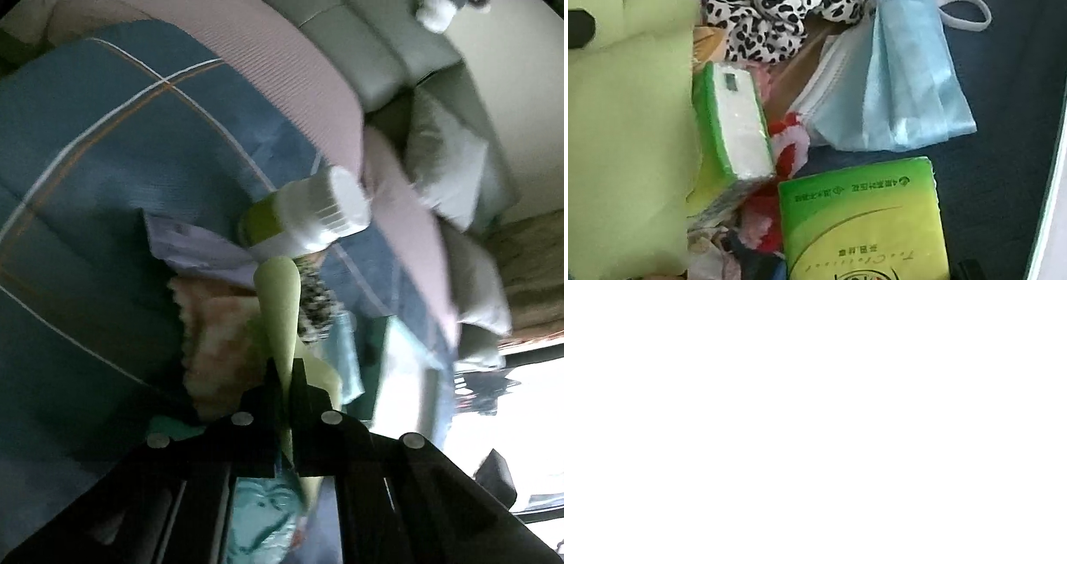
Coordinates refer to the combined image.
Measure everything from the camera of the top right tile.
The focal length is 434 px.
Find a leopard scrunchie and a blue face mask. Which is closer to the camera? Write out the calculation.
Leopard scrunchie: pixel (779, 3), depth ≈ 18.7 cm
Blue face mask: pixel (900, 88), depth ≈ 16.3 cm
Compare the depths: 16.3 < 18.7
Closer: blue face mask
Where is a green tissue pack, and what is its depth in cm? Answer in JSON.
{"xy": [869, 269], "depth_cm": 11.3}
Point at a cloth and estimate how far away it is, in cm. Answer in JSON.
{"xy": [604, 144], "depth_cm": 12.5}
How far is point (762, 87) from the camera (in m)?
0.204
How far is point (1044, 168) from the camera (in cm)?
16.7
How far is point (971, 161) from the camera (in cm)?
17.5
